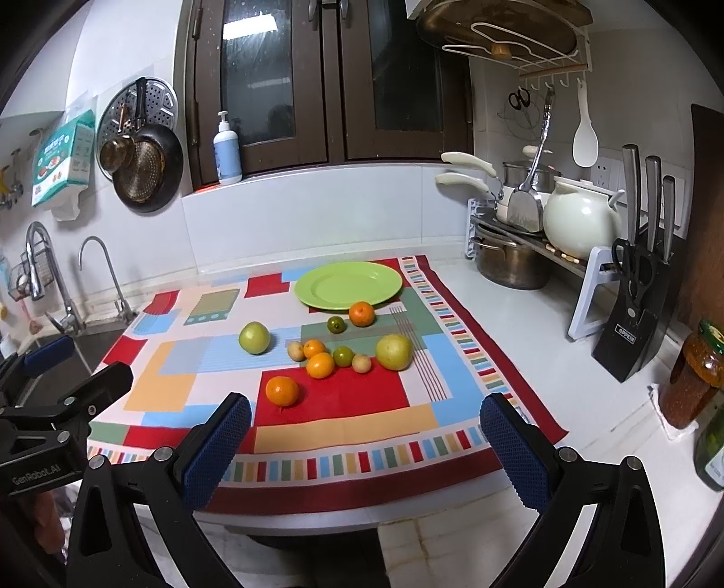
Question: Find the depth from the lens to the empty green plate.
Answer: roughly 0.595 m

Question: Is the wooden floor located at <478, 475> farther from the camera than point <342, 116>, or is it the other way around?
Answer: This image doesn't seem to have a wooden floor in it.

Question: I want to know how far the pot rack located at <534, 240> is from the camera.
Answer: roughly 0.458 m

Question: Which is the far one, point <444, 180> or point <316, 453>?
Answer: point <444, 180>

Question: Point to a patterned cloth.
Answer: <181, 362>

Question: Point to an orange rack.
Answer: There isn't an orange rack in this view.

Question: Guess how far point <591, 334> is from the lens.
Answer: roughly 0.394 m

